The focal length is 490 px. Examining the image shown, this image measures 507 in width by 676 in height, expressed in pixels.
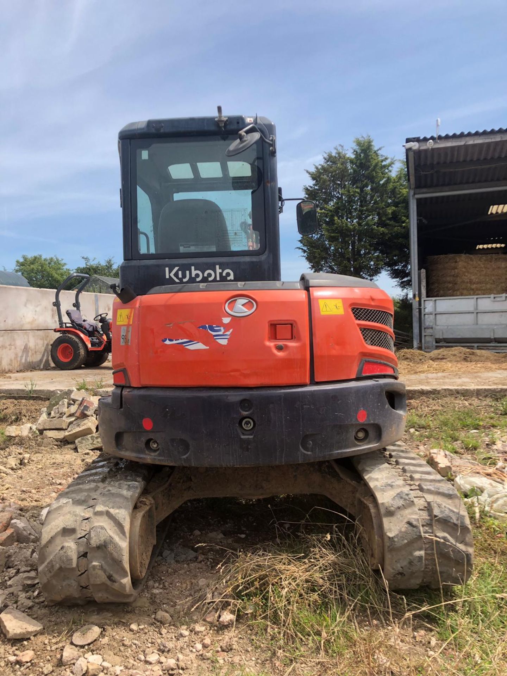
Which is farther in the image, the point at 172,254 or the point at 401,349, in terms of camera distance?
the point at 401,349

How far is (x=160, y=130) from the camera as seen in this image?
127 inches

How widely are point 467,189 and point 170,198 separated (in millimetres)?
11150

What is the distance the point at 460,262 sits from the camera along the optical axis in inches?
543

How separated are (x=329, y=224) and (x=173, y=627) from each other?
18.9m

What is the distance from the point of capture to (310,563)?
8.86 ft

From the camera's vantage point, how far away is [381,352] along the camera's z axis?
2.85 meters

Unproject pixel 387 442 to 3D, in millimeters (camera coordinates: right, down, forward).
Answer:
(762, 590, 2787)

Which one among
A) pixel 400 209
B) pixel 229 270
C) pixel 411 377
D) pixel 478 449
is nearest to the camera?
pixel 229 270

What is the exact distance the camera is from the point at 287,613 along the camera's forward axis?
245 cm

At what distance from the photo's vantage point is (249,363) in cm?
257

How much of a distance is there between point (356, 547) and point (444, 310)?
9.99 m

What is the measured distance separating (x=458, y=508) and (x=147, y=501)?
168 cm

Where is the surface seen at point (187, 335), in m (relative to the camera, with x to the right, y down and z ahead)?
(-0.35, -0.01, 2.61)

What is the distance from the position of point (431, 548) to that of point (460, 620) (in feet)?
1.08

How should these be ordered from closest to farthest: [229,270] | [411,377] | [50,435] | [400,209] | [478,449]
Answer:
[229,270]
[478,449]
[50,435]
[411,377]
[400,209]

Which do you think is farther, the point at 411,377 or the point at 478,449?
the point at 411,377

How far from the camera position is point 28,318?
1136cm

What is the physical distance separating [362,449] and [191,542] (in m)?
1.42

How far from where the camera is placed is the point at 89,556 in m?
2.40

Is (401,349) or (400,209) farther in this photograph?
(400,209)

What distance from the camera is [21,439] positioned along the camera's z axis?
5.91 meters

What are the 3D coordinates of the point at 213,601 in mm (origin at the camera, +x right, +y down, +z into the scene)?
(-214, 1399, 2605)
